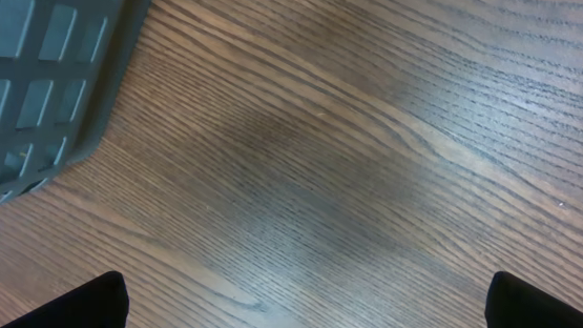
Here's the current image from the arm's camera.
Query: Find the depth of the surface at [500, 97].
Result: 18.4 centimetres.
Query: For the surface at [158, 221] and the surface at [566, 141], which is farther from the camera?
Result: The surface at [158, 221].
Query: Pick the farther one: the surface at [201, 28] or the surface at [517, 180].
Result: The surface at [201, 28].
